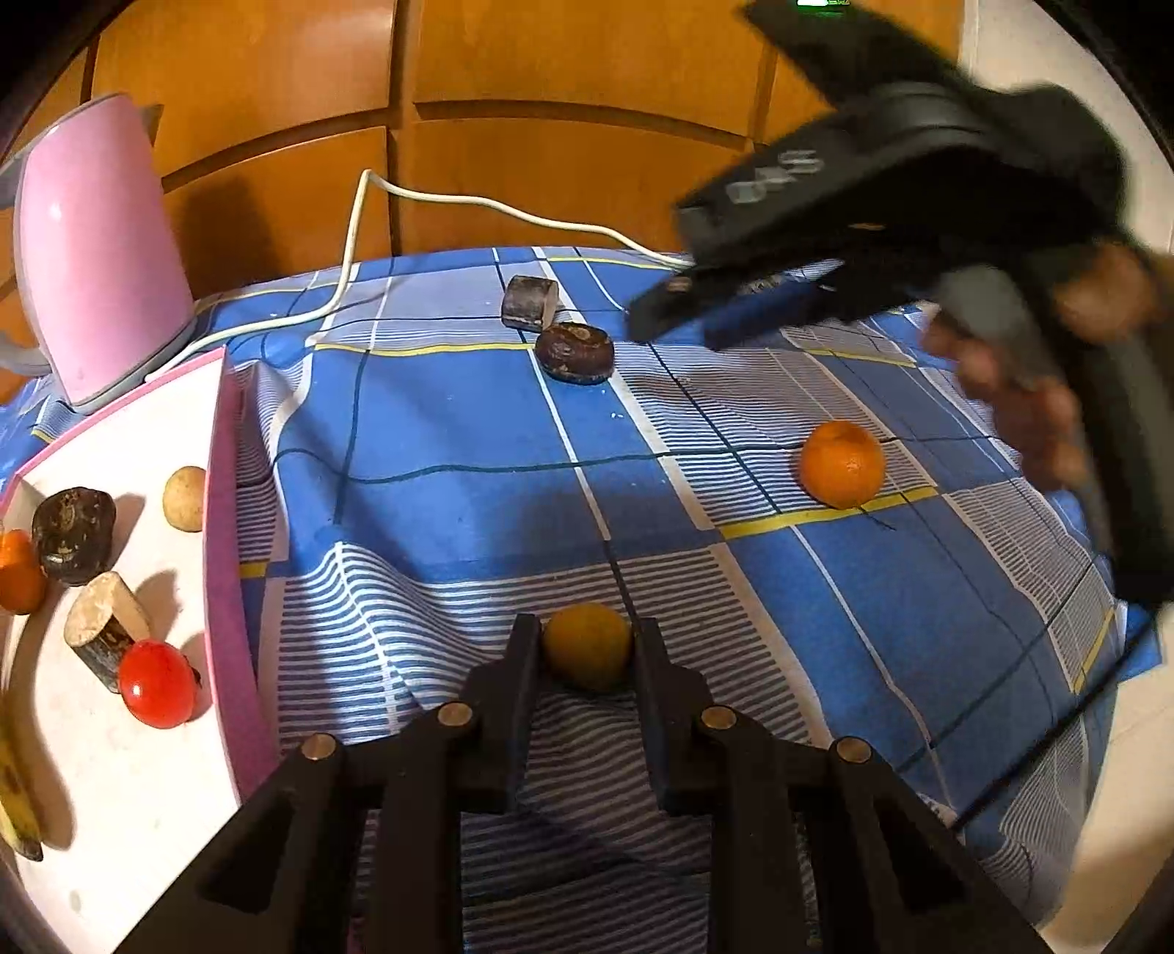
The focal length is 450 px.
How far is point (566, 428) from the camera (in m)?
0.203
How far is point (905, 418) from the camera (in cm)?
26.5
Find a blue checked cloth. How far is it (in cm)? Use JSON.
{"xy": [425, 492], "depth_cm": 16.2}
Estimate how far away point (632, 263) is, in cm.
38.2
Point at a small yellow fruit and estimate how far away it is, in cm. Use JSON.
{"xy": [585, 637], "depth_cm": 11.0}
